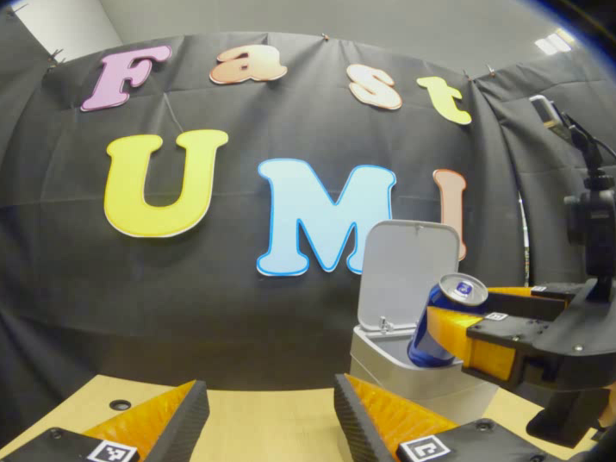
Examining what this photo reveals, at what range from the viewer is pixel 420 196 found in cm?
84.6

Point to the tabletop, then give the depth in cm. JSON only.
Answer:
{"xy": [251, 460], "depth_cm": 33.5}

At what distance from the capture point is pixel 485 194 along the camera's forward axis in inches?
37.33

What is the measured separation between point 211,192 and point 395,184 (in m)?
0.544

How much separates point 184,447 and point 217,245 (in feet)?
2.073

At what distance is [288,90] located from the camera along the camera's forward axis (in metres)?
0.788

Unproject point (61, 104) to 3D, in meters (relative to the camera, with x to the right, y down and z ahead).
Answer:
(-0.845, -0.578, 0.598)

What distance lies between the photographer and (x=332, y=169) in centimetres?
78.8

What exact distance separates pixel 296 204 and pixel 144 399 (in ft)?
2.377

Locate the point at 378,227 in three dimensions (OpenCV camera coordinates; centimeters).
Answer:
(12.7, -1.0, 48.4)

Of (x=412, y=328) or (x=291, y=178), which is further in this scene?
(x=291, y=178)

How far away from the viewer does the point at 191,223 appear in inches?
25.96

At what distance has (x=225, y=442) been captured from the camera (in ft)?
1.267

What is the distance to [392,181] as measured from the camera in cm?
81.8

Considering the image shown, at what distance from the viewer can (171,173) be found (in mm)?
671

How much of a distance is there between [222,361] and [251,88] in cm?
93.3

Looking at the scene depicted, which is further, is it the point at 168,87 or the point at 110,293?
the point at 168,87

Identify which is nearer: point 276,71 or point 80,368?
point 80,368
